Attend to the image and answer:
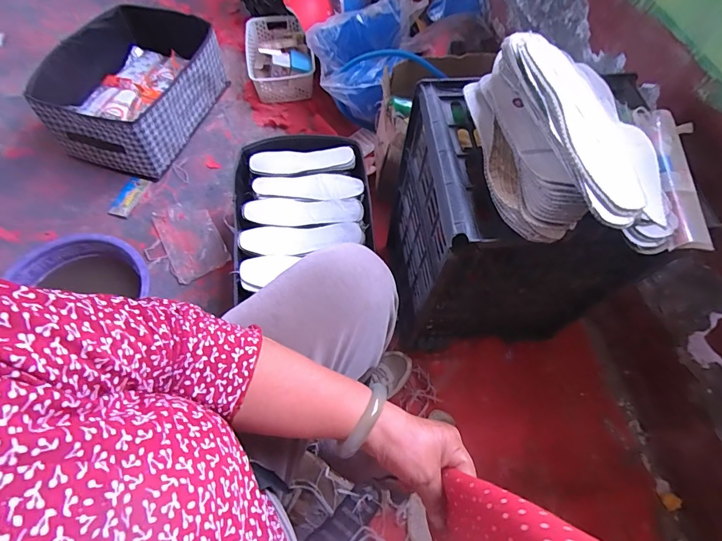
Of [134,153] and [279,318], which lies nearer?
[279,318]

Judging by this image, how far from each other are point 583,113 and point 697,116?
36.0 cm

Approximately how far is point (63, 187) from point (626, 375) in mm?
1458

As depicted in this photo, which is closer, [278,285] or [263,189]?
[278,285]

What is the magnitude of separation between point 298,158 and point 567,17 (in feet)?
2.109

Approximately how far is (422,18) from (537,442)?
3.709 ft

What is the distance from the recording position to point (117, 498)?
0.678ft

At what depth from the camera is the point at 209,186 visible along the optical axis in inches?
42.54

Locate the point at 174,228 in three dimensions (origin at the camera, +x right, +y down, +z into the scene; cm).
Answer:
(-47.0, -10.5, 100.3)

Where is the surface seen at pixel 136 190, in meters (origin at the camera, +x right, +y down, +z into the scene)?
(-0.601, -0.215, 1.067)

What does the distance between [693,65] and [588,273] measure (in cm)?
35.2

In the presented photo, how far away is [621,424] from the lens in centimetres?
82.2

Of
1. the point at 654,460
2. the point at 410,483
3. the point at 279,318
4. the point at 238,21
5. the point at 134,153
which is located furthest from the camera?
the point at 238,21

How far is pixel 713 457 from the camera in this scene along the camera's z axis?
68.3cm

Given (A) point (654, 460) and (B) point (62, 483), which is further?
(A) point (654, 460)

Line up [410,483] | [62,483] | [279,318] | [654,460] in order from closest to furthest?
[62,483]
[410,483]
[279,318]
[654,460]

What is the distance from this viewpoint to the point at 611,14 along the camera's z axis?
722 mm

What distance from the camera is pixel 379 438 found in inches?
13.99

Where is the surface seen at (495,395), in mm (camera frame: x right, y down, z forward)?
(277, 257, 817)

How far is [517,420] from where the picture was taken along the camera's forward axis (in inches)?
31.14

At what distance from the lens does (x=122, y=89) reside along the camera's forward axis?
3.820ft

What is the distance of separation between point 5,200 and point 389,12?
110.3 centimetres

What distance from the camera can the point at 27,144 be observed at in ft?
3.812
